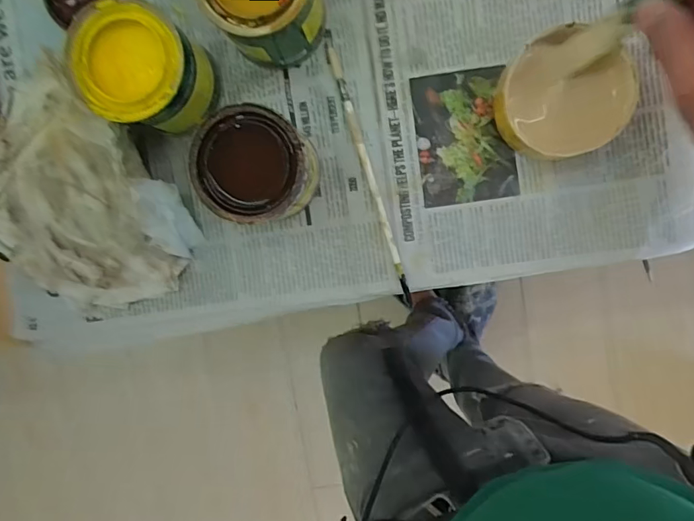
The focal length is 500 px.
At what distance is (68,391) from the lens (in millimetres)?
1029

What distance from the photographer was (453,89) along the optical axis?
0.362 metres

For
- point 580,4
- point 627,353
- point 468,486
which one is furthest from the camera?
point 627,353

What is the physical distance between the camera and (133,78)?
317 mm

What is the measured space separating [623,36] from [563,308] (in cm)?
99.2

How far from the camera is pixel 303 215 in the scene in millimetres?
381

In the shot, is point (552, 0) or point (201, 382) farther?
point (201, 382)

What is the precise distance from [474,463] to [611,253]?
24.6 cm

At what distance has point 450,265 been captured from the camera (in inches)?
14.82

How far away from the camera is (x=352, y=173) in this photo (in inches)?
14.64

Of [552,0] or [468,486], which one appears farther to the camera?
[468,486]

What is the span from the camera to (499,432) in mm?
503

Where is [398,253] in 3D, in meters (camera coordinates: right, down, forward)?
(0.039, -0.005, 0.372)

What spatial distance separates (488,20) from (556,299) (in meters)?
0.974

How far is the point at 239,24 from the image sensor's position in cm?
29.9

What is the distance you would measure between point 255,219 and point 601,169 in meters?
0.252

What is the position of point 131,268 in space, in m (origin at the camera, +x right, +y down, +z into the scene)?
(-0.164, 0.006, 0.385)

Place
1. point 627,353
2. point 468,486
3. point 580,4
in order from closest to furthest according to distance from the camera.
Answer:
point 580,4
point 468,486
point 627,353

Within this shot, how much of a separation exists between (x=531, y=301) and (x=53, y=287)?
106.9 cm

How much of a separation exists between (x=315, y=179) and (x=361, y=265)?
0.074 m

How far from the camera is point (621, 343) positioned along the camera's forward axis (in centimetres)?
117.0

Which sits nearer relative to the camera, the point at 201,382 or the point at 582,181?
the point at 582,181

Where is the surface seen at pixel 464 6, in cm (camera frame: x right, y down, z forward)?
(8.4, -18.1, 35.4)
